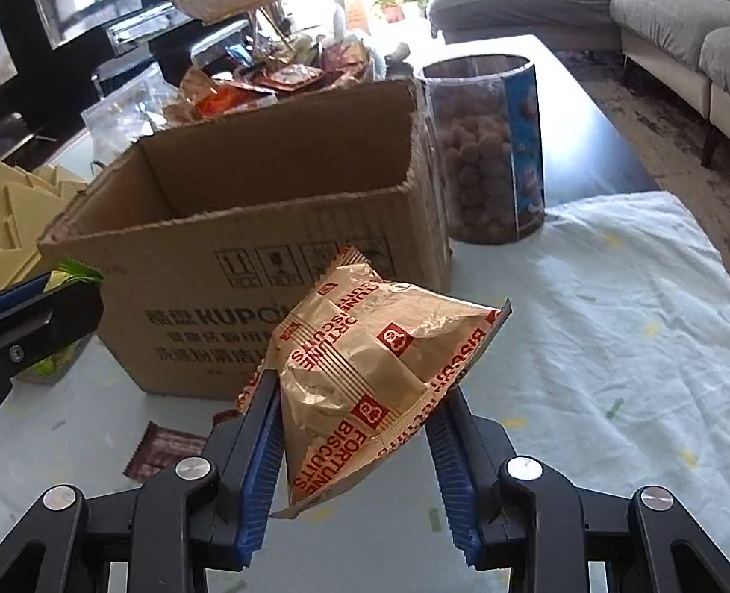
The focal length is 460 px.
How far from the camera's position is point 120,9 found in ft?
5.46

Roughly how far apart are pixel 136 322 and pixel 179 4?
0.45m

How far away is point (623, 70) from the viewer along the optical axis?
1.51 meters

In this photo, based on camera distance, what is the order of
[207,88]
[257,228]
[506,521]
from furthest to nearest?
1. [207,88]
2. [257,228]
3. [506,521]

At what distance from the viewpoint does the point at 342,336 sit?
0.10 m

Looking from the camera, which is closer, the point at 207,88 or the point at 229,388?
the point at 229,388

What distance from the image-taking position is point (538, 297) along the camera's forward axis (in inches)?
12.13

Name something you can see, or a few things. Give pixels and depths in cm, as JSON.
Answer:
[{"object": "cardboard box", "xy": [275, 223], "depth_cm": 18.5}, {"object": "biscuit bag", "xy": [381, 379], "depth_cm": 9.0}]

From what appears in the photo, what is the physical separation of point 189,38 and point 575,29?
65.00 inches

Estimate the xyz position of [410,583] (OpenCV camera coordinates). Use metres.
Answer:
(0.023, 0.140, 0.192)

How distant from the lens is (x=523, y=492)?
0.07 metres

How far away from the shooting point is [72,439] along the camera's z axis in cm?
29.9

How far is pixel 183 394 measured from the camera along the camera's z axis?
0.31m

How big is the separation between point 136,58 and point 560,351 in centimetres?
208.8

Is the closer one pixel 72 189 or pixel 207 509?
pixel 207 509

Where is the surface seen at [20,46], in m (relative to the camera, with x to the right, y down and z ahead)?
(-1.363, -0.950, 1.228)

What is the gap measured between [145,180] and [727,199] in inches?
48.43

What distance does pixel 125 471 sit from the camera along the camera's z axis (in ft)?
0.87
